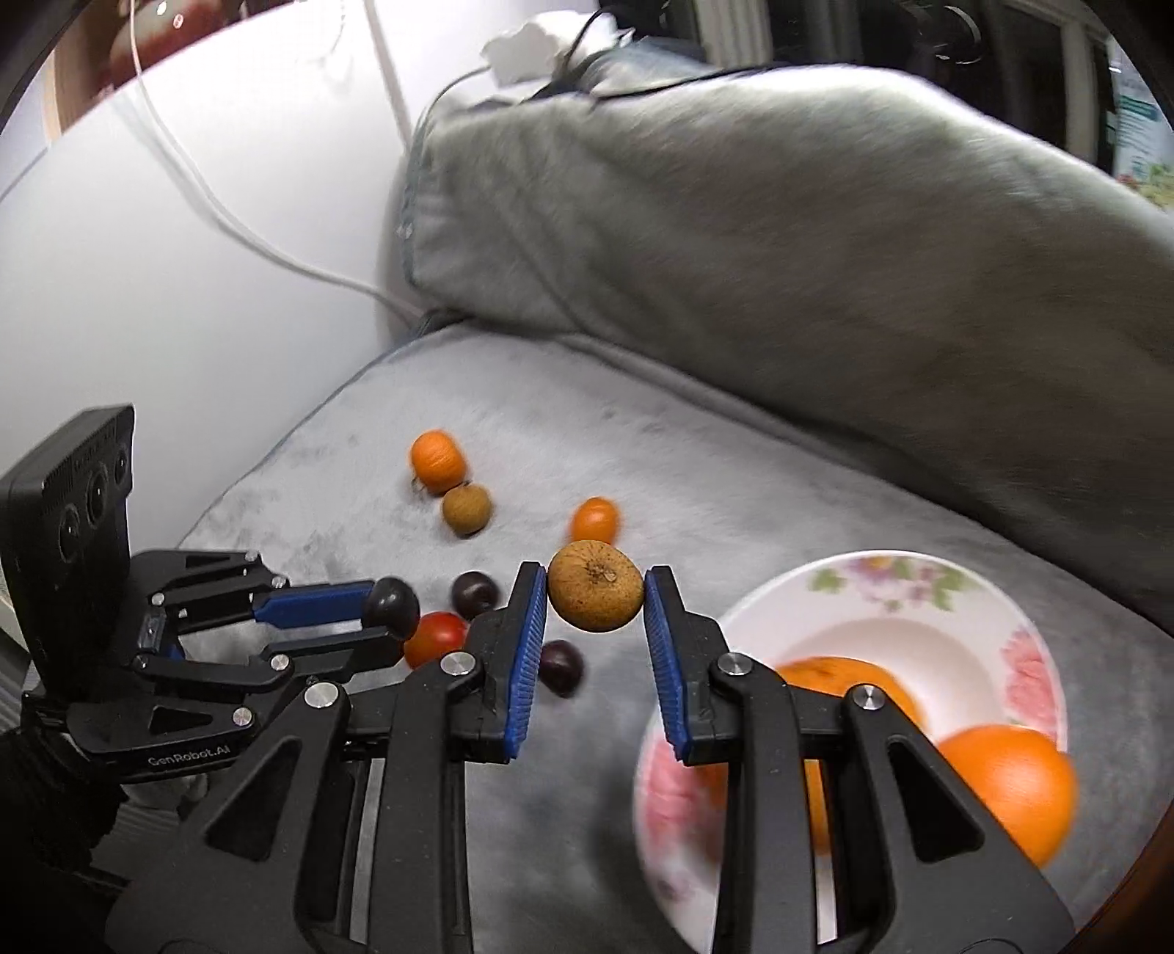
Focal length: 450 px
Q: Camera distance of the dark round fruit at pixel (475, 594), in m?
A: ~0.202 m
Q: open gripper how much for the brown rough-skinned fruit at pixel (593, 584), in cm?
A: ~2.8 cm
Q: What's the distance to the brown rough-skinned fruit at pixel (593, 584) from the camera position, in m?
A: ~0.120 m
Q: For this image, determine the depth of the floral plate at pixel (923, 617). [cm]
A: ~14.4 cm
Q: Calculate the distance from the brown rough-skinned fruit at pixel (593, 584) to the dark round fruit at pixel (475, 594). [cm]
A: ~10.2 cm
